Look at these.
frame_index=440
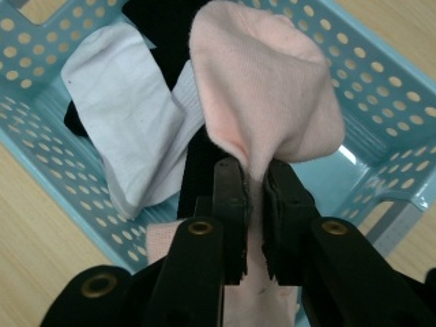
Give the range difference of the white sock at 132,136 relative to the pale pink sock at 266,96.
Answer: 5.6 inches
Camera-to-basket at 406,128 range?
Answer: 8.5 inches
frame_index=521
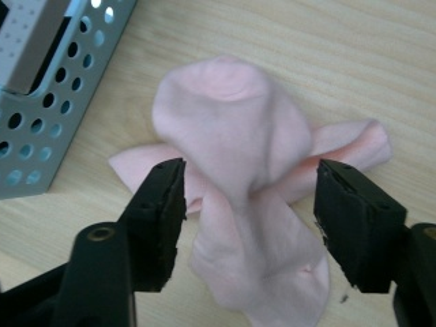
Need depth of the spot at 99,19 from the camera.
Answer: 6.5 inches
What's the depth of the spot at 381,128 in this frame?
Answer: 6.4 inches
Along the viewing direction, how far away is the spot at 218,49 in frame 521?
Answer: 7.5 inches
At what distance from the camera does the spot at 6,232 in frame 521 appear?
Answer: 7.7 inches
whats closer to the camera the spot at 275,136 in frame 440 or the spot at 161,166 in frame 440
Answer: The spot at 275,136 in frame 440
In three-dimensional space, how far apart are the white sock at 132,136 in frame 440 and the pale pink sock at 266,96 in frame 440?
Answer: 6.5 inches
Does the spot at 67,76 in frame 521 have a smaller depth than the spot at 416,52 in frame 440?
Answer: Yes
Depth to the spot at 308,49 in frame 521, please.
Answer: 7.3 inches
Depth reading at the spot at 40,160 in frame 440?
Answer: 7.7 inches
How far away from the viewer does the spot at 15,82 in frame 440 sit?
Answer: 9.9 inches
